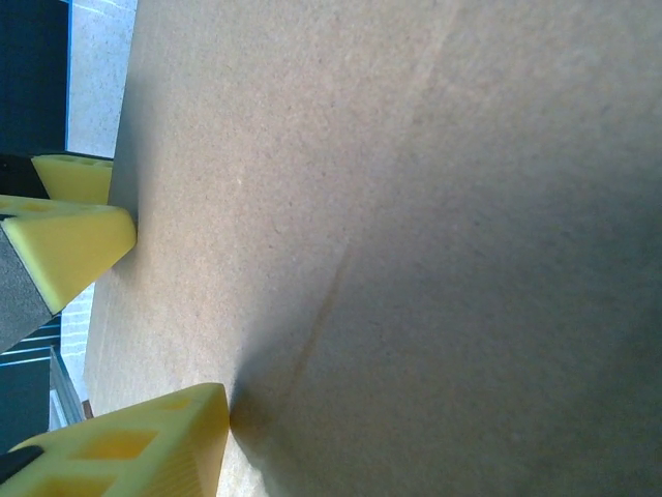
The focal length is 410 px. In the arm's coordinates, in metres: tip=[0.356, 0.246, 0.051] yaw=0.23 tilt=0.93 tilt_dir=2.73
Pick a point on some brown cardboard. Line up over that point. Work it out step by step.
Brown cardboard: at (394, 199)
Where the gripper would land: (338, 403)
Offset right in the image ≈ 0.027 m
Offset up in the image ≈ 0.042 m
Image right, in the arm's axes = (cos(yaw), sin(yaw)) = (cos(0.23), sin(0.23)) = (0.974, 0.228)
Image up, in the arm's axes = (-sin(yaw), cos(yaw)) = (-0.228, 0.974)
Move = offset right * image right + offset up * image up = 0.027 * (0.974, 0.228) + 0.042 * (-0.228, 0.974) = (0.017, 0.047) m
Goal = tip + move = (0.356, 0.246) + (0.017, 0.047) = (0.373, 0.293) m
Distance to move = sqrt(0.017^2 + 0.047^2) = 0.050 m
Lined up before moving (within 0.02 m)? 0.050 >= 0.02, so no
